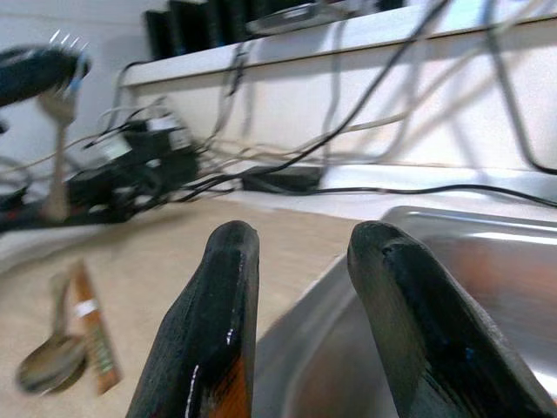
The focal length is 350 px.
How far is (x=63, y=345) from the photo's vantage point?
256 millimetres

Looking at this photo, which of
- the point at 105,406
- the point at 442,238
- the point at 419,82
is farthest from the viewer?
the point at 419,82

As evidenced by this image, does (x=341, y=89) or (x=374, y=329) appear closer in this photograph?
(x=374, y=329)

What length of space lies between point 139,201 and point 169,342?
0.561 meters

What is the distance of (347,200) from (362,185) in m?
0.053

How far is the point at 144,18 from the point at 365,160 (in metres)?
0.596

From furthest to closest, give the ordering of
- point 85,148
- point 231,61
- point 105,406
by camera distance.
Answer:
point 85,148
point 231,61
point 105,406

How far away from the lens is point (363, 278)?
91 millimetres

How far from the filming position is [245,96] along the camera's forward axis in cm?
63.2

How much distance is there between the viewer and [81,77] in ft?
0.852

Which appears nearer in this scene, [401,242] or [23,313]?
[401,242]

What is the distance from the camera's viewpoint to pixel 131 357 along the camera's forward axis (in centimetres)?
24.3

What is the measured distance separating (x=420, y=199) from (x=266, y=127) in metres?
0.293

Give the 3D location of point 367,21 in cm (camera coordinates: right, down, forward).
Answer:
(11.6, -22.9, 44.2)

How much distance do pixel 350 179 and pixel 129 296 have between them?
1.170 feet

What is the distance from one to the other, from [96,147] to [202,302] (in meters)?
0.694

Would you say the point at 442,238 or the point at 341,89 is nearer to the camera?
the point at 442,238

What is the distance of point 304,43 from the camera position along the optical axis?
19.90 inches

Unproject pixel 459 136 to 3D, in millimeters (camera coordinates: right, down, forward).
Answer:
(239, -87, 454)

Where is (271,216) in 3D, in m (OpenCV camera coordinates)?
(-0.006, 0.018, 0.475)

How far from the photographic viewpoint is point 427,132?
476mm

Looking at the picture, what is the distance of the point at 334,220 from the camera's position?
43.7 centimetres

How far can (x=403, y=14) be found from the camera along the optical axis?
0.413 metres
